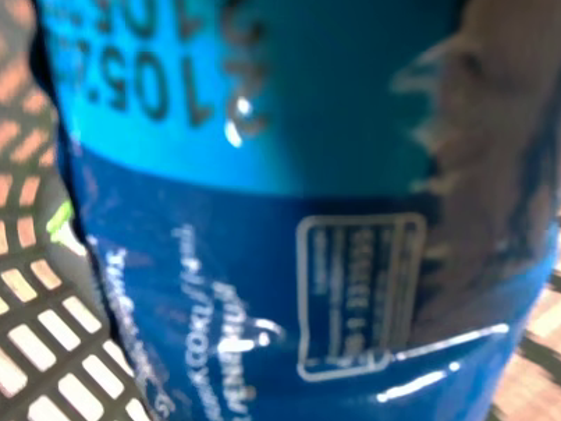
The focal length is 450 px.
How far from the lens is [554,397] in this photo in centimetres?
17.4

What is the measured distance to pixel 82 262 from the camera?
285mm

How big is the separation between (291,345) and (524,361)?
0.181 meters

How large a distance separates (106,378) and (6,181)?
4.63 inches

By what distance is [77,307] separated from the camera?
26.9cm

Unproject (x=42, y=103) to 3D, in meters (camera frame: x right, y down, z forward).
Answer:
(-0.115, -0.051, 0.224)

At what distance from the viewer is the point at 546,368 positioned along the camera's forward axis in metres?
0.188

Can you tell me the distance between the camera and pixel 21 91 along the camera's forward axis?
20.5 cm

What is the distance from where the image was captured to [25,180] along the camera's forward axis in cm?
25.9

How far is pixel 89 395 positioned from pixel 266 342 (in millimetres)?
208

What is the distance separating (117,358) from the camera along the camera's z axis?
0.265 metres

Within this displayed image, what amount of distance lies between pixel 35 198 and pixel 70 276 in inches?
1.98

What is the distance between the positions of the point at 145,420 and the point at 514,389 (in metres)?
0.189

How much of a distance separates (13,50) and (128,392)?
0.589 ft

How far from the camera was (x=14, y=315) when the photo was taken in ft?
0.757

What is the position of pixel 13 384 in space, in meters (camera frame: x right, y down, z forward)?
(-0.118, 0.077, 0.205)

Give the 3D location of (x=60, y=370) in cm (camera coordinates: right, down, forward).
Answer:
(-11.0, 8.0, 23.0)

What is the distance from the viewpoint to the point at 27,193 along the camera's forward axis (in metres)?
0.264
